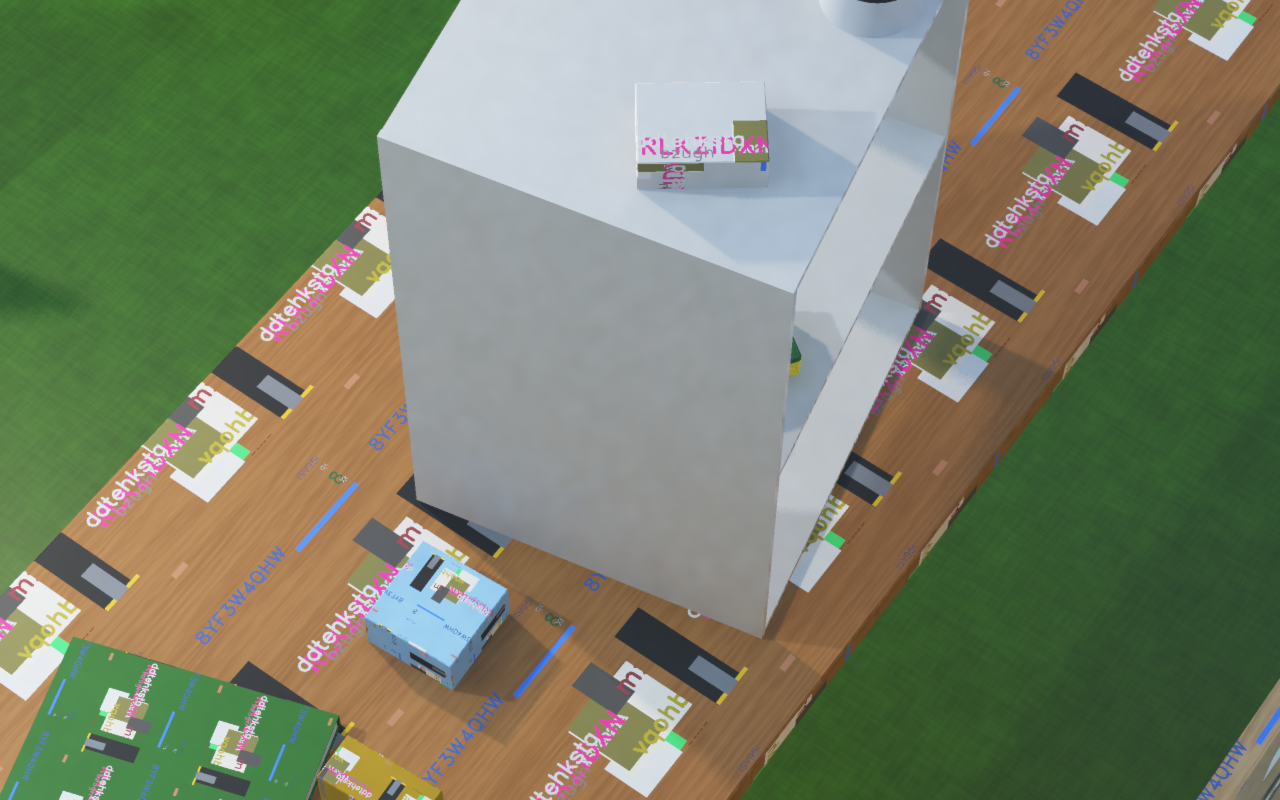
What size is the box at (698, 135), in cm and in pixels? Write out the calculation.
Real size ≈ 9.0 cm
Endpoints: (636, 136), (767, 134)
Size in the image = √((767 − 636)² + (136 − 134)²) = 131 px
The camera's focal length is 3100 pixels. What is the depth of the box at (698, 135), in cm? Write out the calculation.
Depth = focal length × real size / size in the image = 3100 × 9.0 / 131 = 213.0 cm
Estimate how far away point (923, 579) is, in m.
3.561
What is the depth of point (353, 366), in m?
2.684
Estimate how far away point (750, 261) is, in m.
2.120
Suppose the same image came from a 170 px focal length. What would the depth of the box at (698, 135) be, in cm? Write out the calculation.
Depth = focal length × real size / size in the image = 170 × 9.0 / 131 = 11.7 cm
